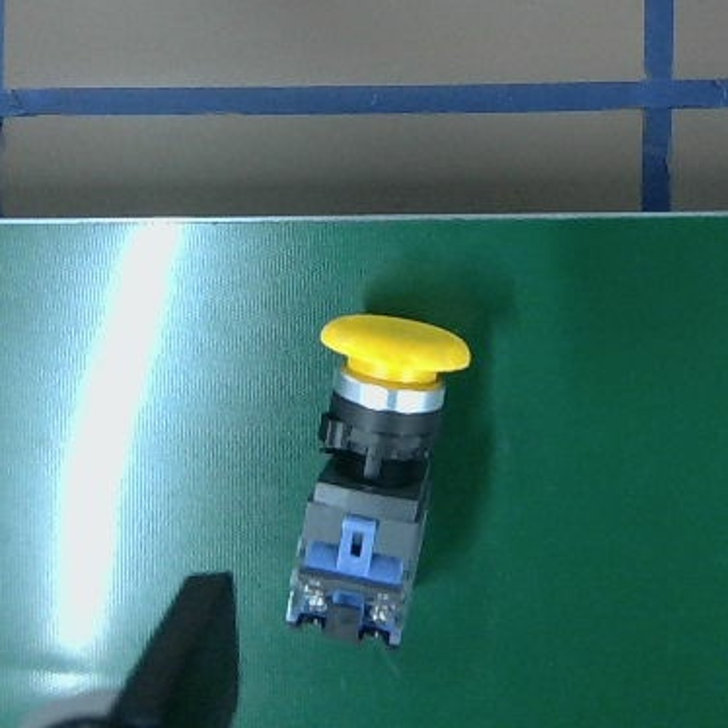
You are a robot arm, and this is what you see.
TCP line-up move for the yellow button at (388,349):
left by 2 centimeters, then up by 3 centimeters
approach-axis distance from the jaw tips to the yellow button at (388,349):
8 centimeters
